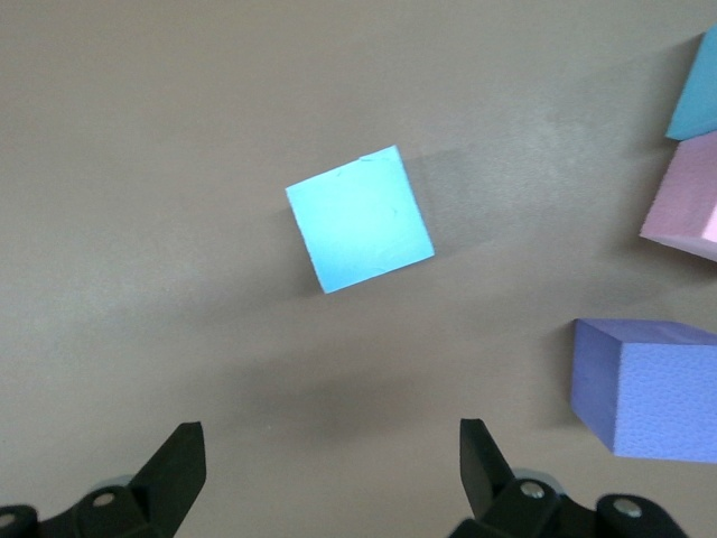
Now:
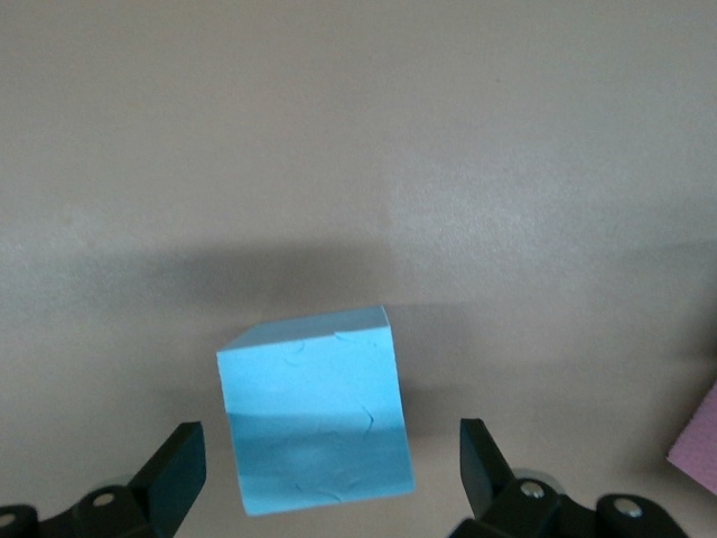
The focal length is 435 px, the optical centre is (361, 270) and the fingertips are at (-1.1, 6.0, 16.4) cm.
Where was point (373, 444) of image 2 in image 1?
[399, 227]
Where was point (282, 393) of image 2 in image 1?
[334, 206]
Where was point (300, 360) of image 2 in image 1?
[340, 180]
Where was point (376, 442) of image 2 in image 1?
[402, 224]
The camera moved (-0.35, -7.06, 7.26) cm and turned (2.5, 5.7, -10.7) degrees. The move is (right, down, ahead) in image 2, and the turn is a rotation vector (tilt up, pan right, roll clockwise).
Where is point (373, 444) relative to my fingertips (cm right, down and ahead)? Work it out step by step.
Match in image 1: (399, 227)
Lens distortion: small
With the camera's turn undone = (399, 227) rotated by (-2.5, -5.7, 10.7) degrees = (361, 250)
Parallax in y = 250 − 444 = -194 px
Pixels from centre = 250 − 270 = -20 px
Depth = (focal length × move down − pixels from centre × move ahead) / parallax = (435 × (-7.06) − (-20) × 7.26) / (-194) = (-3071.1 − (-145.2)) / (-194) = -2925.9 / (-194) = 15.1 cm
Right of the camera = (x − centre x) × depth / focal length = (373 − 361) × 15.1 / 435 = 0.4 cm
Down from the camera = (y − centre y) × depth / focal length = (444 − 270) × 15.1 / 435 = 6.0 cm
Offset = (right, down, depth) − fingertips = (0.4, 6.0, 15.1) − (-1.1, 6.0, 16.4) = (1.5, 0.0, -1.3) cm
Between the fingers? yes
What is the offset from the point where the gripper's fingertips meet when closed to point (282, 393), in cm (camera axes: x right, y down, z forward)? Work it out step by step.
Match in image 1: (334, 206)
Lens distortion: small
With the camera's turn undone = (334, 206) rotated by (-2.5, -5.7, 10.7) degrees = (301, 217)
Parallax in y = 217 − 393 = -176 px
Pixels from centre = 217 − 270 = -53 px
Depth = (focal length × move down − pixels from centre × move ahead) / parallax = (435 × (-7.06) − (-53) × 7.26) / (-176) = (-3071.1 − (-384.78)) / (-176) = -2686.32 / (-176) = 15.3 cm
Right of the camera = (x − centre x) × depth / focal length = (282 − 361) × 15.3 / 435 = -2.8 cm
Down from the camera = (y − centre y) × depth / focal length = (393 − 270) × 15.3 / 435 = 4.3 cm
Offset = (right, down, depth) − fingertips = (-2.8, 4.3, 15.3) − (-1.1, 6.0, 16.4) = (-1.7, -1.7, -1.1) cm
Between the fingers? maybe
